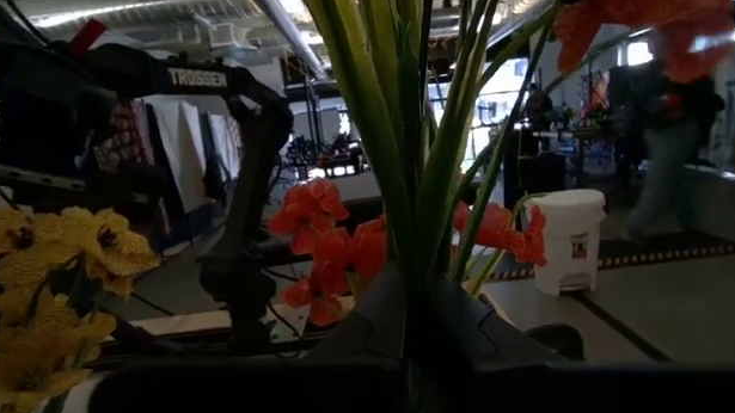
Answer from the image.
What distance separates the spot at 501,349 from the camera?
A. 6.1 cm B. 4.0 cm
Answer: A.
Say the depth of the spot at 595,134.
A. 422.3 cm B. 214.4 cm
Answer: A.
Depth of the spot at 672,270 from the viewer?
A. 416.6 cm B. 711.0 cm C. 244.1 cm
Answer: C.
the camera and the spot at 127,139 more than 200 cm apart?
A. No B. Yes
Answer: B.
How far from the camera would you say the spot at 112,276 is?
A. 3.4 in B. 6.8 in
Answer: B.
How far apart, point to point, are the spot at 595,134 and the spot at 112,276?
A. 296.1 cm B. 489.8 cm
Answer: B.
